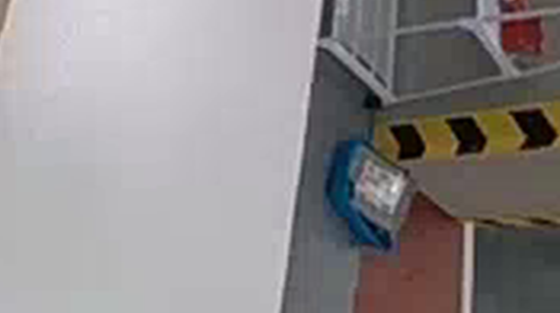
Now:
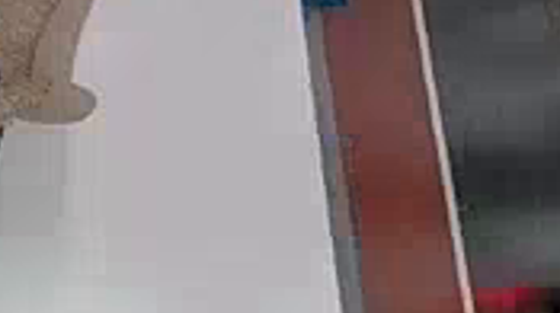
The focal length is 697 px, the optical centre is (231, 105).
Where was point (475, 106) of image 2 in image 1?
out of view
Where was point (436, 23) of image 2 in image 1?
[486, 279]
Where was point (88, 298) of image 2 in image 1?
out of view
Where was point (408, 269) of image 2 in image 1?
out of view
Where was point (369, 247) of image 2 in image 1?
out of view
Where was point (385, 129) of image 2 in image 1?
out of view
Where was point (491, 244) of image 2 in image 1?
out of view
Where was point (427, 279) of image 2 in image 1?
out of view
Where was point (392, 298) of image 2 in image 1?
out of view
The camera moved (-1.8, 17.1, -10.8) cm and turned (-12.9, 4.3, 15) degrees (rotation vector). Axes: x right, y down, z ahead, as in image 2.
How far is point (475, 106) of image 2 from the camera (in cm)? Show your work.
Same point in image 1: out of view, so can't triangulate
Depth ≈ 350.2 cm
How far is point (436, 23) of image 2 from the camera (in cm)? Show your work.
Same point in image 1: (486, 279)
Lens distortion: small
Without the rotation = (486, 279) rotated by (12.9, -4.3, -15) degrees = (439, 57)
Parallax in y = 57 - 23 = 34 px
Pixels from centre = 57 - 105 = -48 px
Depth = (focal length * move down - pixels from centre * move ahead) / parallax = (697 * 17.1 - (-48) * (-10.8)) / 34 = (11918.7 - 518.4) / 34 = 11400.3 / 34 = 335.3 cm
